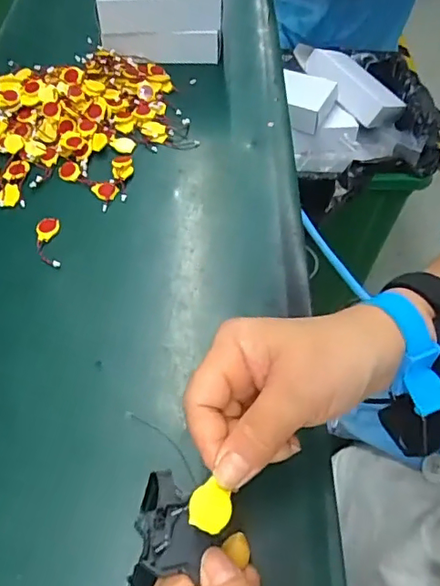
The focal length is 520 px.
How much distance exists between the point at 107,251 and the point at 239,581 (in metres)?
0.27

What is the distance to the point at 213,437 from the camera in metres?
0.28

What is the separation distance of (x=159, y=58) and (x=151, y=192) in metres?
0.21

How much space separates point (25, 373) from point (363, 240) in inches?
23.18

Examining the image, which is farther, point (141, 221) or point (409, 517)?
point (141, 221)

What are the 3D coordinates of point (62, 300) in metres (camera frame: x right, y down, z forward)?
(-0.127, 0.005, 0.414)

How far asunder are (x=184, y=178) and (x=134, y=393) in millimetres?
215

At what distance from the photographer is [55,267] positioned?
0.43 metres

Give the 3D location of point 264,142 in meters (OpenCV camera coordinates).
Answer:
(0.045, -0.153, 0.515)

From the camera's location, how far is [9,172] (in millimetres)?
486

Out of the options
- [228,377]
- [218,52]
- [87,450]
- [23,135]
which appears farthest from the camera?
[218,52]

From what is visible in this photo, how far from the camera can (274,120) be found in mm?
532

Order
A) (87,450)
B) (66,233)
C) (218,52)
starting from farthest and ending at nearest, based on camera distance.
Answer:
(218,52)
(66,233)
(87,450)

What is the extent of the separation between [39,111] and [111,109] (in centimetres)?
7.5

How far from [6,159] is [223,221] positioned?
230 millimetres

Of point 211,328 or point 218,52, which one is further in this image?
point 218,52

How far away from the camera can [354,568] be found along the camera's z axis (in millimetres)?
409

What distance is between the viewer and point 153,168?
0.50 meters

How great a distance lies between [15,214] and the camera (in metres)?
0.46

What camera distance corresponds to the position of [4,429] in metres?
0.36

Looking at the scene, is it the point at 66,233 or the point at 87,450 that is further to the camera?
the point at 66,233

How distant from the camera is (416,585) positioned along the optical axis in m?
0.36

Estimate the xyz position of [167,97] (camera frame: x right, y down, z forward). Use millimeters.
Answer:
(-59, -218, 555)
